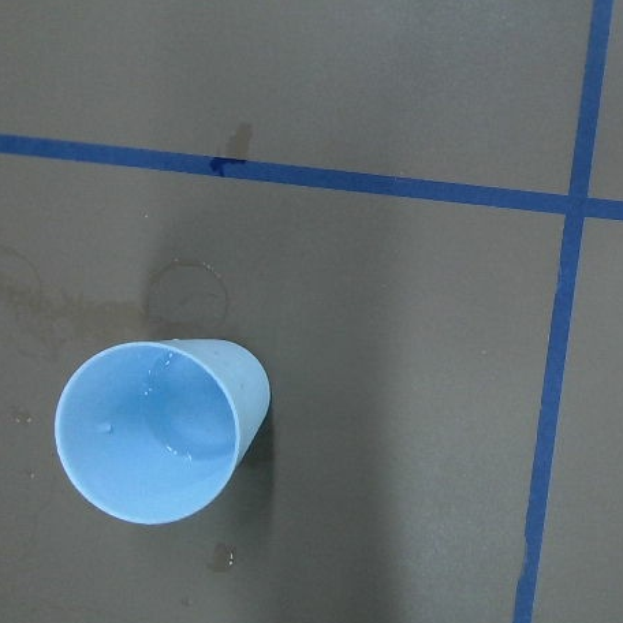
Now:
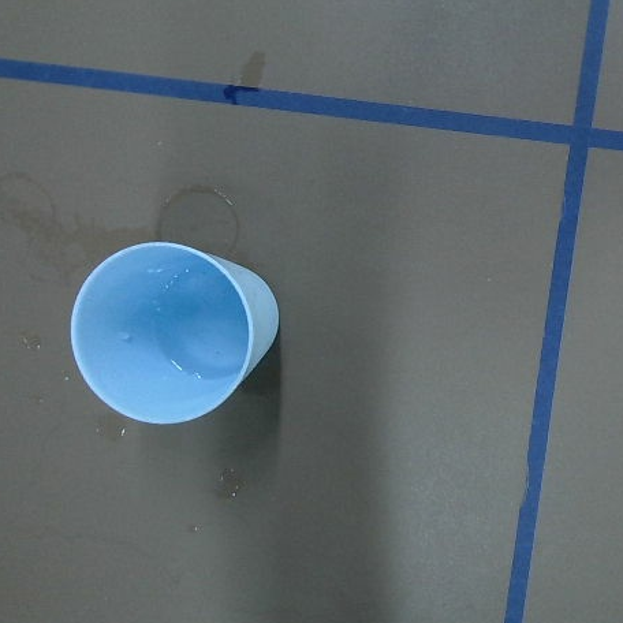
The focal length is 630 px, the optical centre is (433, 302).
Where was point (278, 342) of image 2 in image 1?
[269, 417]
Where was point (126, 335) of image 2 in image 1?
[113, 423]
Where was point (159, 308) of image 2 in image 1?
[147, 387]
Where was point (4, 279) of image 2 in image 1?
out of view
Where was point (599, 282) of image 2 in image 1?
[596, 353]
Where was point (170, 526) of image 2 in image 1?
[163, 601]
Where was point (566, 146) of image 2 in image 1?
[561, 216]
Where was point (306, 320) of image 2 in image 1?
[298, 394]
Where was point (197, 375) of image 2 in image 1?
[188, 455]
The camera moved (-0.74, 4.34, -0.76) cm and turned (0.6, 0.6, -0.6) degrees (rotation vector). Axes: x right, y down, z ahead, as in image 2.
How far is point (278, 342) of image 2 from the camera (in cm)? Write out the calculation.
Same point in image 1: (269, 417)
Lens distortion: small
Corrected for the turn = (269, 417) rotated by (-0.6, -0.6, 0.6) degrees = (260, 422)
Shift in y = 422 - 342 = 80 px
Pixels from centre = 422 - 302 = 120 px
Depth = (focal length · move down - pixels from centre · move ahead) / shift = (630 · 4.34 - 120 · (-0.76)) / 80 = (2734.2 - (-91.2)) / 80 = 2825.4 / 80 = 35.3 cm
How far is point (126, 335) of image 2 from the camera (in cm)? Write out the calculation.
Same point in image 1: (113, 423)
Lens distortion: small
Corrected for the turn = (113, 423) rotated by (-0.6, -0.6, 0.6) degrees = (103, 427)
Shift in y = 427 - 335 = 92 px
Pixels from centre = 427 - 302 = 125 px
Depth = (focal length · move down - pixels from centre · move ahead) / shift = (630 · 4.34 - 125 · (-0.76)) / 92 = (2734.2 - (-95)) / 92 = 2829.2 / 92 = 30.8 cm
